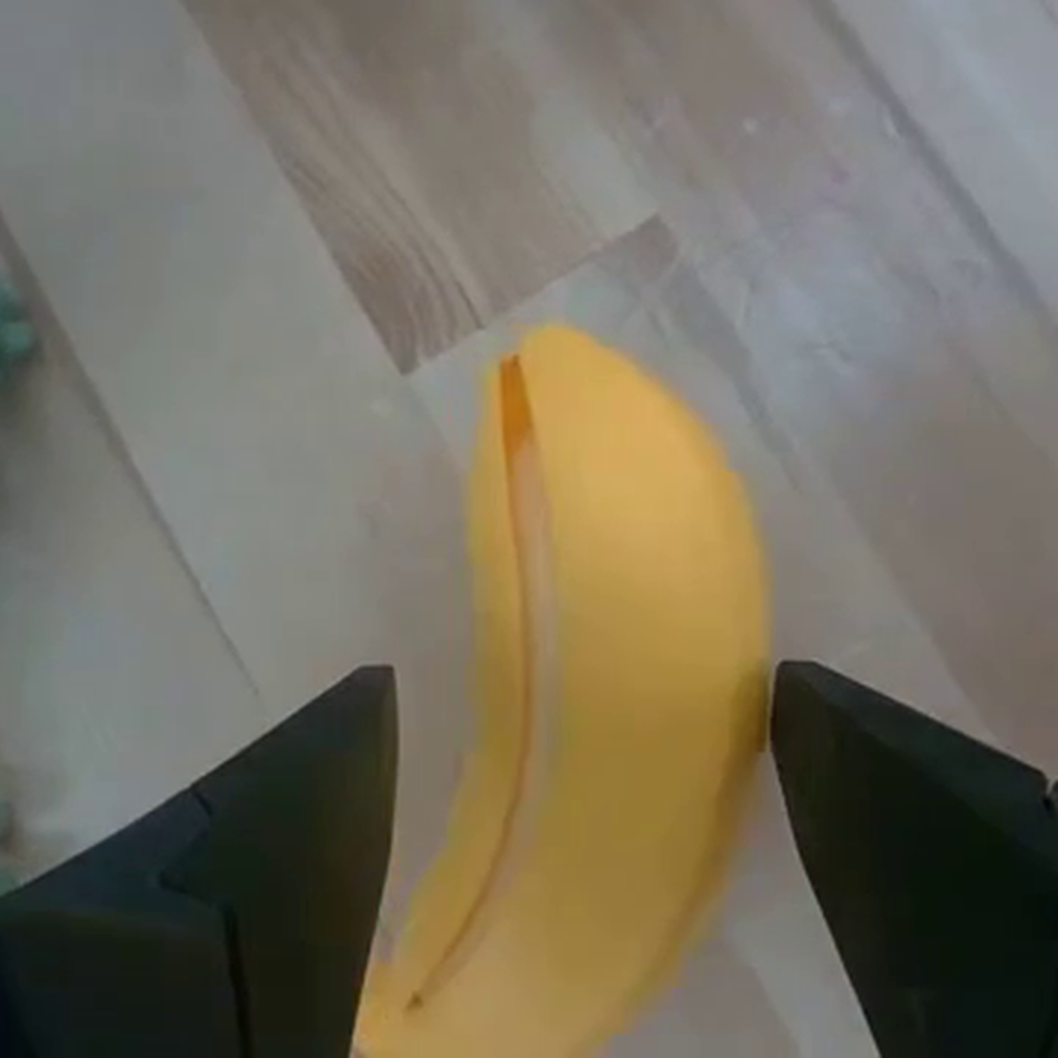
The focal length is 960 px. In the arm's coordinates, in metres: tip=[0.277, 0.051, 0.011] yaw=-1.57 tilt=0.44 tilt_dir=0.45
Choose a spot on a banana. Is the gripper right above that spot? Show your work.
Banana: pixel (577, 692)
Going straight down, the gripper lands at: (590, 693)
Error right in the image ~ -0.001 m
Error up in the image ~ 0.000 m
Image right, in the arm's axes = (cos(yaw), sin(yaw)) = (cos(-1.57), sin(-1.57)) = (0.001, -1.000)
Image up, in the arm's axes = (-sin(yaw), cos(yaw)) = (1.000, 0.001)
Move = error right * image right + error up * image up = -0.001 * (0.001, -1.000) + 0.000 * (1.000, 0.001) = (0.000, 0.001) m
Target = tip + move = (0.277, 0.051) + (0.000, 0.001) = (0.277, 0.052) m
Distance to move = sqrt(0.000**2 + 0.001**2) = 0.001 m
Lined up (within 0.02 m)? 0.001 < 0.02, so yes
